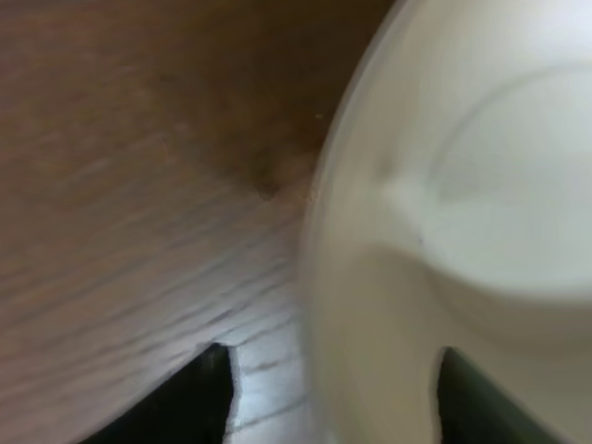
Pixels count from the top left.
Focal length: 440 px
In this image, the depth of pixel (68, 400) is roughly 156 millimetres.
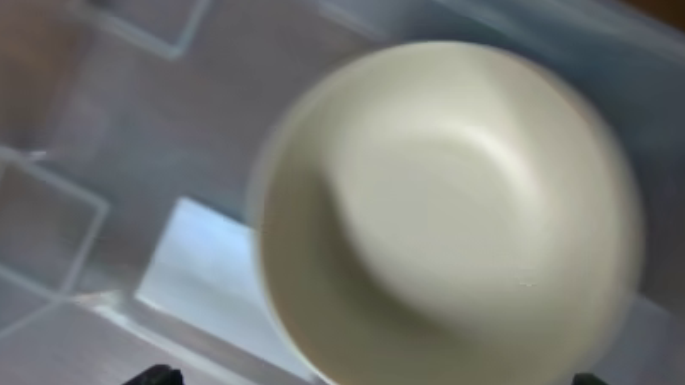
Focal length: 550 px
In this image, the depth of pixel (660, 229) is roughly 339 millimetres.
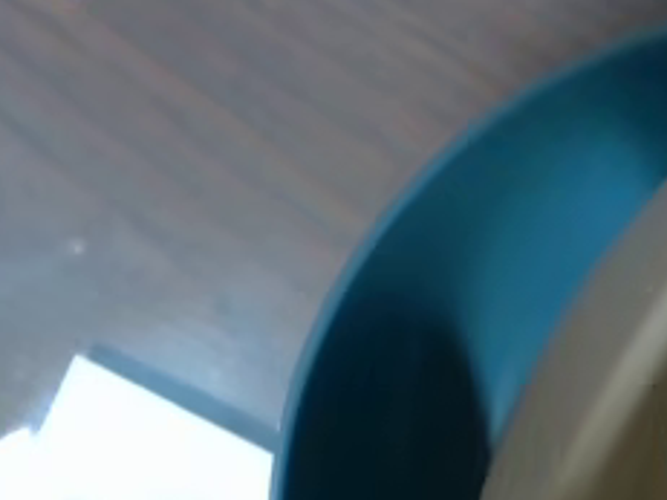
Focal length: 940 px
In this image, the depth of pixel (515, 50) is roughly 224 millimetres.
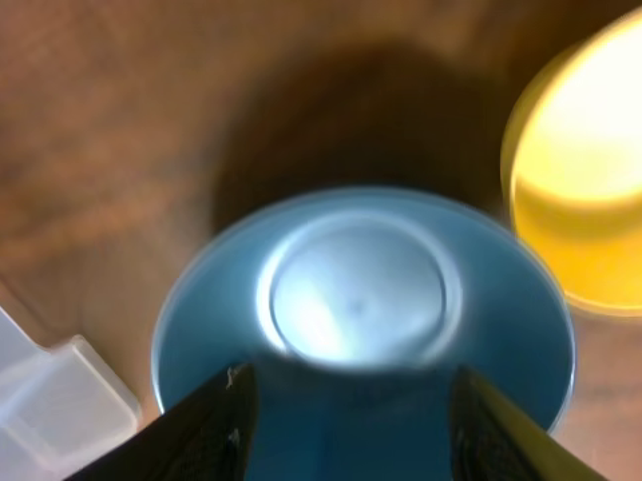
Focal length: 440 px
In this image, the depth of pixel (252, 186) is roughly 208 millimetres.
